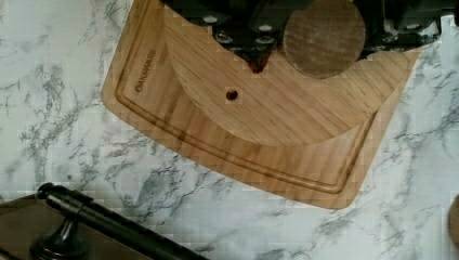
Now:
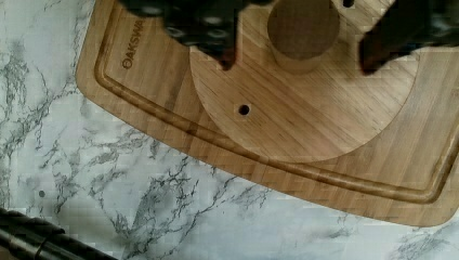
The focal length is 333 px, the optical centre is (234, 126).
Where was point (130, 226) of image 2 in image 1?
[134, 203]
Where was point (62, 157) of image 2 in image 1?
[86, 151]
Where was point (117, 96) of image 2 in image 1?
[130, 110]
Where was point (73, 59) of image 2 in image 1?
[98, 80]
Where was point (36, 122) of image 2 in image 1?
[67, 125]
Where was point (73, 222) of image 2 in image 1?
hidden
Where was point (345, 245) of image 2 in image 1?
[284, 221]
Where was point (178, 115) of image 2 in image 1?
[172, 126]
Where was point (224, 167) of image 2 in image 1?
[203, 163]
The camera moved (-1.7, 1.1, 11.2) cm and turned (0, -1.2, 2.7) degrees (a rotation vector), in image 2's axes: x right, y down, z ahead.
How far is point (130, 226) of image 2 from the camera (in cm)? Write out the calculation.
In image 1: (134, 203)
Lens distortion: small
Without the rotation = (134, 203) rotated by (0, 1.2, -2.7) degrees = (145, 207)
Parallax in y = 207 − 226 = -19 px
Pixels from centre = 207 − 126 = 81 px
Depth = (focal length × move down − pixels from centre × move ahead) / parallax = (333 × 1.1 − 81 × 11.2) / (-19) = (366.3 − 907.2) / (-19) = -540.9 / (-19) = 28.5 cm
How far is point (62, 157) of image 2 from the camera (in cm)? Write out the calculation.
In image 1: (86, 151)
Lens distortion: small
Without the rotation = (86, 151) rotated by (0, 1.2, -2.7) degrees = (96, 157)
Parallax in x = 96 − 62 = 34 px
Pixels from centre = 96 − 234 = -138 px
Depth = (focal length × move right − pixels from centre × move ahead) / parallax = (333 × (-1.7) − (-138) × 11.2) / 34 = (-566.1 − (-1545.6)) / 34 = 979.5 / 34 = 28.8 cm
